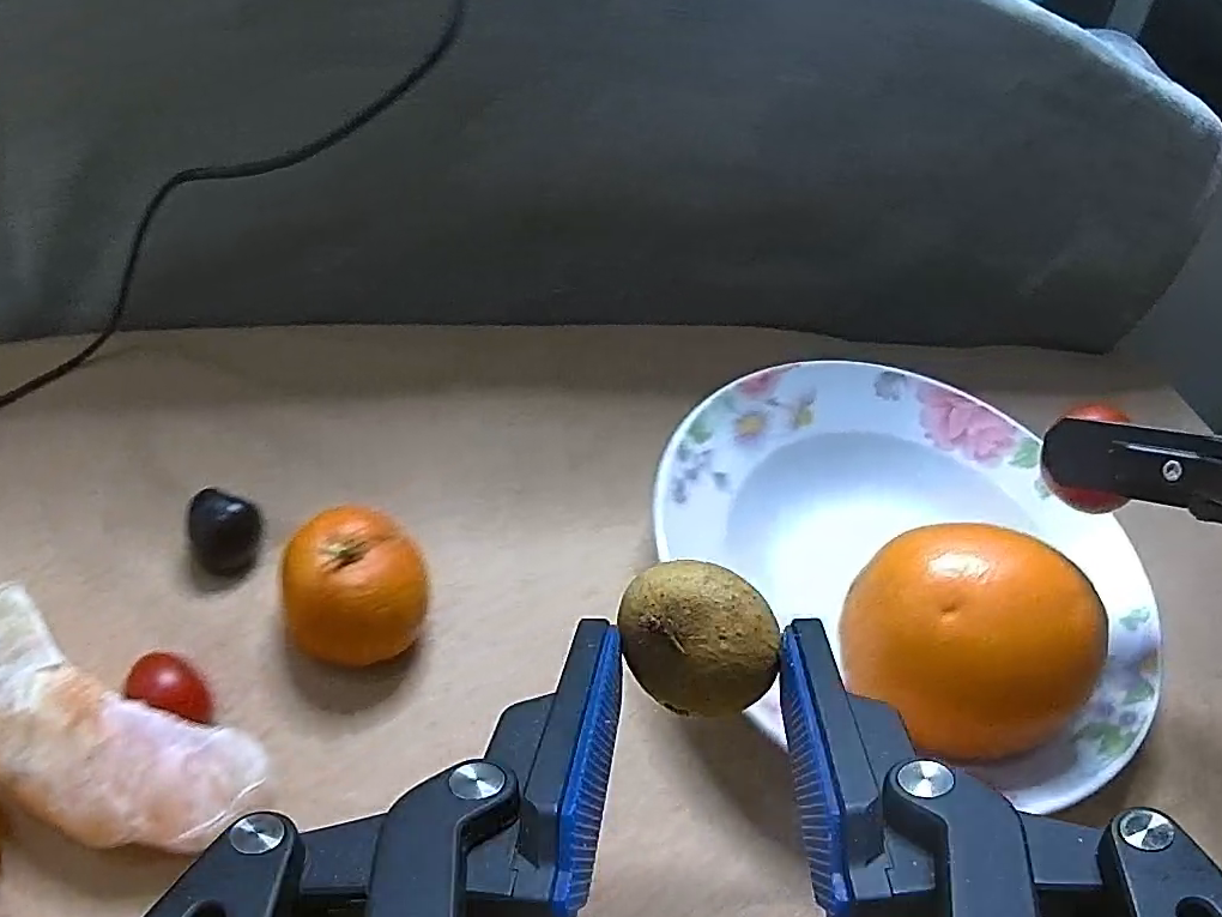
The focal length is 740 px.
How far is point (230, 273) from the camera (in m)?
0.24
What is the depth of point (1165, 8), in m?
1.07
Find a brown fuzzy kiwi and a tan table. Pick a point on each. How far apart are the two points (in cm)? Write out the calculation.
Brown fuzzy kiwi: pixel (701, 639), depth: about 11.2 cm
Tan table: pixel (477, 435), depth: about 24.8 cm
Offset in the image plane: about 8.5 cm
Depth offset = 24.8 - 11.2 = 13.6 cm
Distance = sqrt(offset in the image plane^2 + depth offset^2) = sqrt(8.5^2 + 13.6^2) = 16.0 cm
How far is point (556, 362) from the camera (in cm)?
29.0
